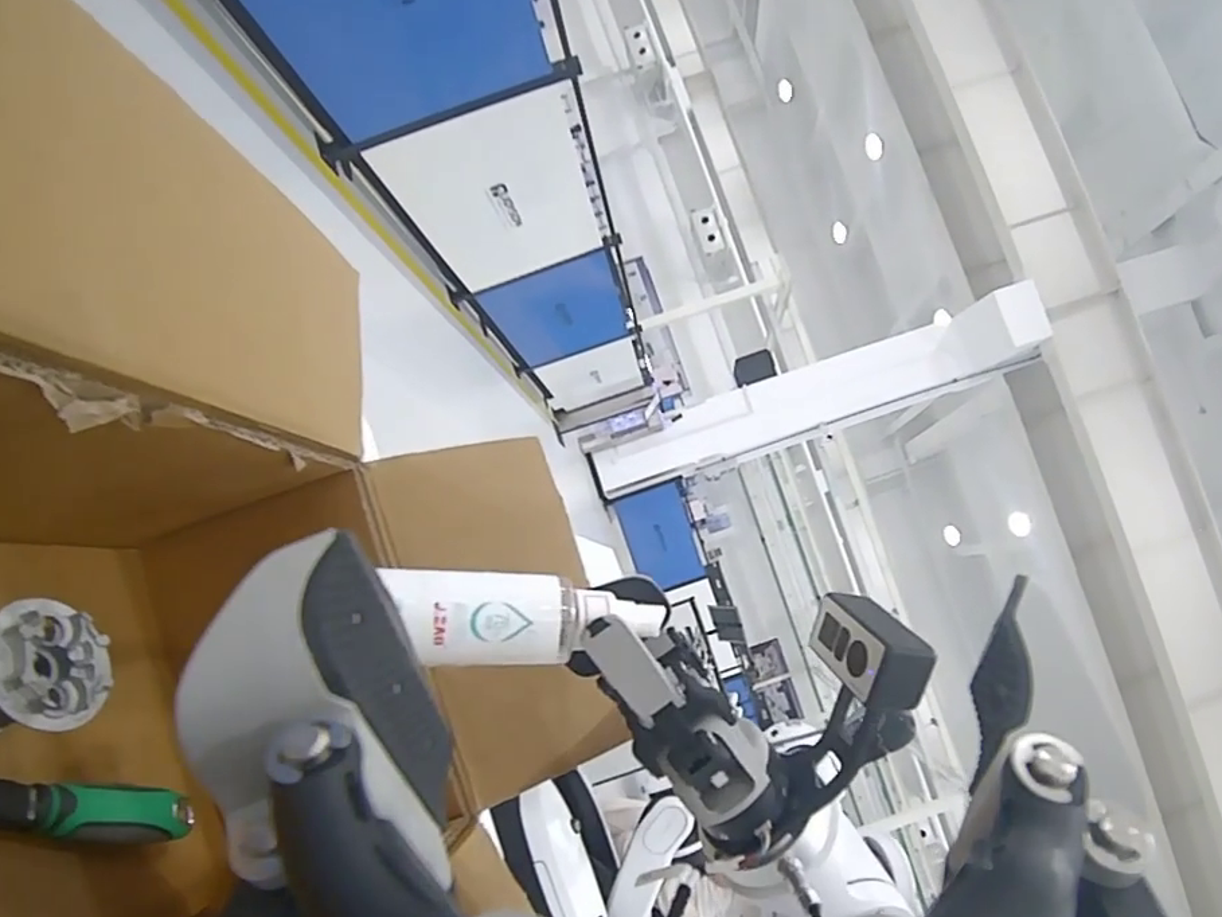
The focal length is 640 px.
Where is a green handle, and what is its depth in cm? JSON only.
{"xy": [67, 812], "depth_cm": 27.4}
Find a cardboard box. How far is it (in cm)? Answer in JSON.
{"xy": [86, 354], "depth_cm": 20.4}
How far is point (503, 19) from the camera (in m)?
2.27
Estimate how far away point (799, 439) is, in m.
6.41
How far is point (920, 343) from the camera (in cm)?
574.4
